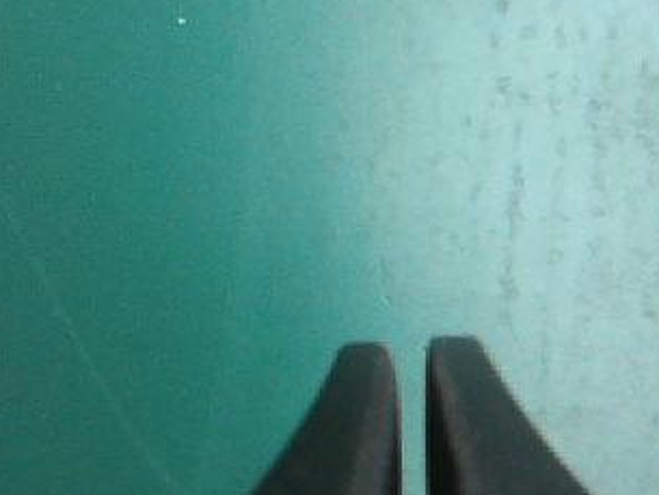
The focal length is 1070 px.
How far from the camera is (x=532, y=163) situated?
0.264 metres

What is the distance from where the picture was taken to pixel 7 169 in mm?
265

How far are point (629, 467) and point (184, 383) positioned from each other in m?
0.114

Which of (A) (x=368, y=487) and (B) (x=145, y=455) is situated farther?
(B) (x=145, y=455)

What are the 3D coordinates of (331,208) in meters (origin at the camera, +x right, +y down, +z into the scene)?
(0.001, -0.010, 0.264)

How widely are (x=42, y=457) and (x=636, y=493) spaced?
0.146m

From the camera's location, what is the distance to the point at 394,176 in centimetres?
26.3

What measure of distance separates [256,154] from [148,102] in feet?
0.095

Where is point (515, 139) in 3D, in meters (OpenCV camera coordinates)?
(0.046, -0.027, 0.263)

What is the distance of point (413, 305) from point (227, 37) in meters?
0.081

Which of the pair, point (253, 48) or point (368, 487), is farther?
point (253, 48)

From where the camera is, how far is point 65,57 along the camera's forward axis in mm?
262

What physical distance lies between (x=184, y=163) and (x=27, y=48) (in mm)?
47

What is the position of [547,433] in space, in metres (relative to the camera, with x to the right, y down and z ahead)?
(0.055, 0.047, 0.274)

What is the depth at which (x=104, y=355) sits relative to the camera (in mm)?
267

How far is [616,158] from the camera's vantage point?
26.6 cm

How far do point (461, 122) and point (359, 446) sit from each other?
17.7 centimetres

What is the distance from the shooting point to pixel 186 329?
266 millimetres

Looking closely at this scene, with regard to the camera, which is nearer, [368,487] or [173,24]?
[368,487]

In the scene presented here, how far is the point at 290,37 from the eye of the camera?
0.855ft

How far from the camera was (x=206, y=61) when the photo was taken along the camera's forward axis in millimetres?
261
